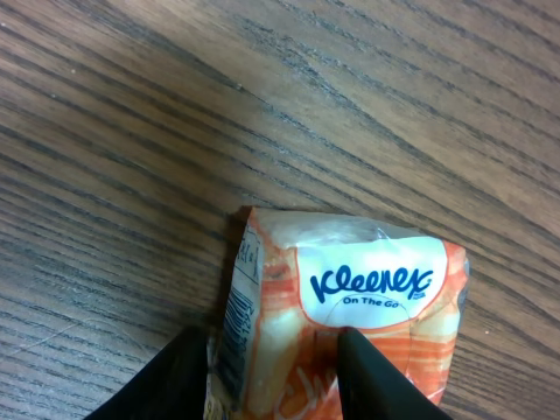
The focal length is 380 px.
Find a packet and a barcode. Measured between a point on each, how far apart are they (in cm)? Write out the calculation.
Packet: at (334, 272), depth ≈ 8.3 cm
Barcode: at (230, 365), depth ≈ 8.8 cm
Difference in the image plane ≈ 3.3 cm
Depth difference = 8.8 - 8.3 = 0.5 cm
Total distance = sqrt(difference in the image plane^2 + depth difference^2) = sqrt(3.3^2 + 0.5^2) = 3.3 cm
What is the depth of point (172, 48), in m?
0.090
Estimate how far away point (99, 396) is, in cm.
10.2
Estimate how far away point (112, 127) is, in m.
0.091
